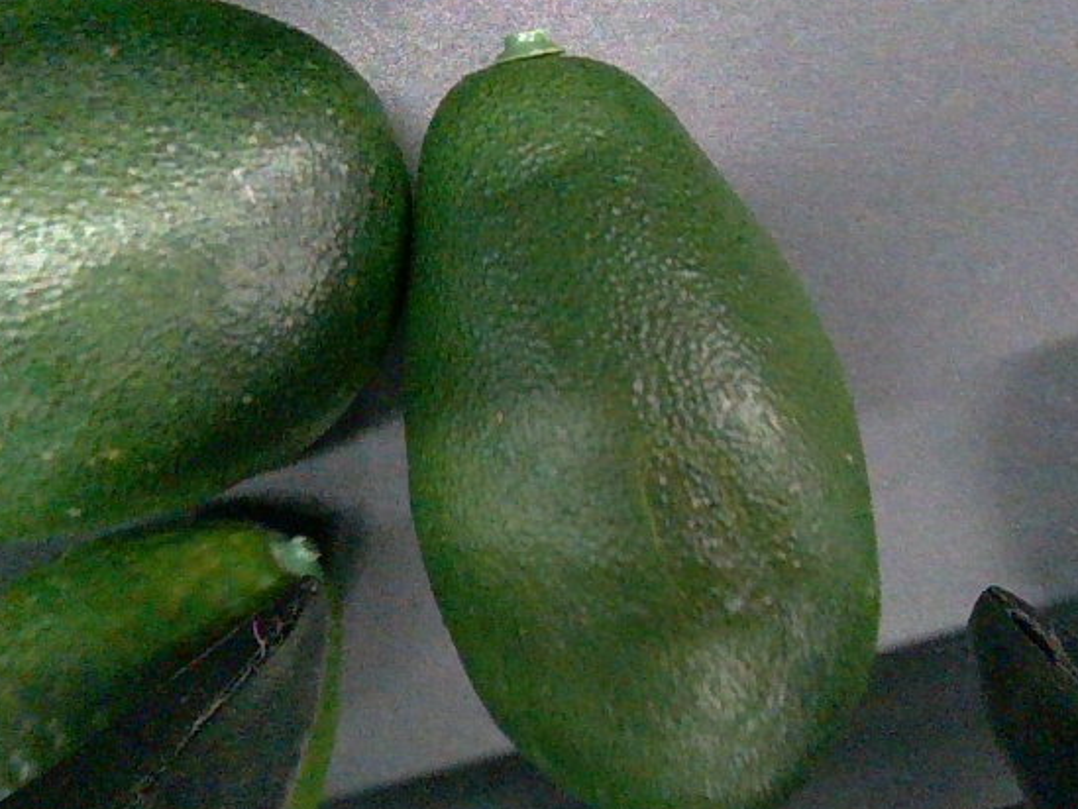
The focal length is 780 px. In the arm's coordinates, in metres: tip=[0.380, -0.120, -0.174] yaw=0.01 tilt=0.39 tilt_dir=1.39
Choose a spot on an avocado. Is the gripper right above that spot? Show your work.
Avocado: at (643, 448)
Spot straight below the gripper: (645, 610)
Offset right in the image ≈ -0.005 m
Offset up in the image ≈ 0.025 m
Image right, in the arm's axes = (cos(yaw), sin(yaw)) = (cos(0.01), sin(0.01)) = (1.000, 0.010)
Image up, in the arm's axes = (-sin(yaw), cos(yaw)) = (-0.010, 1.000)
Move = offset right * image right + offset up * image up = -0.005 * (1.000, 0.010) + 0.025 * (-0.010, 1.000) = (-0.005, 0.025) m
Goal = tip + move = (0.380, -0.120) + (-0.005, 0.025) = (0.375, -0.095) m
Length of the move = sqrt((-0.005)^2 + 0.025^2) = 0.025 m
Lined up (within 0.02 m)? 0.025 >= 0.02, so no
